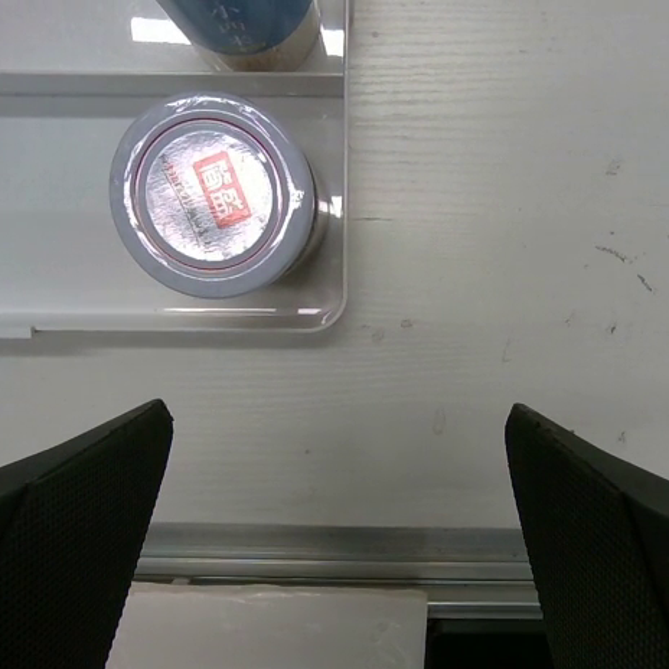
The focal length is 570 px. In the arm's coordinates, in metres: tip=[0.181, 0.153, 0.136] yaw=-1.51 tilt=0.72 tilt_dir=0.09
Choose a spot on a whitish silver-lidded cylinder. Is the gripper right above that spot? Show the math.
Whitish silver-lidded cylinder: at (214, 195)
Where the gripper would land: (356, 345)
Error right in the image ≈ -0.038 m
Error up in the image ≈ 0.059 m
Image right, in the arm's axes = (cos(yaw), sin(yaw)) = (cos(-1.51), sin(-1.51)) = (0.061, -0.998)
Image up, in the arm's axes = (-sin(yaw), cos(yaw)) = (0.998, 0.061)
Move = error right * image right + error up * image up = -0.038 * (0.061, -0.998) + 0.059 * (0.998, 0.061) = (0.057, 0.042) m
Goal = tip + move = (0.181, 0.153) + (0.057, 0.042) = (0.238, 0.195) m
Distance to move = sqrt(0.057^2 + 0.042^2) = 0.071 m
Lined up (within 0.02 m)? 0.071 >= 0.02, so no
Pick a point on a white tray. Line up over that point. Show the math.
White tray: at (22, 92)
Where the gripper would land: (356, 345)
Error right in the image ≈ -0.150 m
Error up in the image ≈ 0.114 m
Image right, in the arm's axes = (cos(yaw), sin(yaw)) = (cos(-1.51), sin(-1.51)) = (0.061, -0.998)
Image up, in the arm's axes = (-sin(yaw), cos(yaw)) = (0.998, 0.061)
Move = error right * image right + error up * image up = -0.150 * (0.061, -0.998) + 0.114 * (0.998, 0.061) = (0.105, 0.157) m
Goal = tip + move = (0.181, 0.153) + (0.105, 0.157) = (0.286, 0.310) m
Distance to move = sqrt(0.105^2 + 0.157^2) = 0.189 m
Lined up before moving (within 0.02 m)? 0.189 >= 0.02, so no
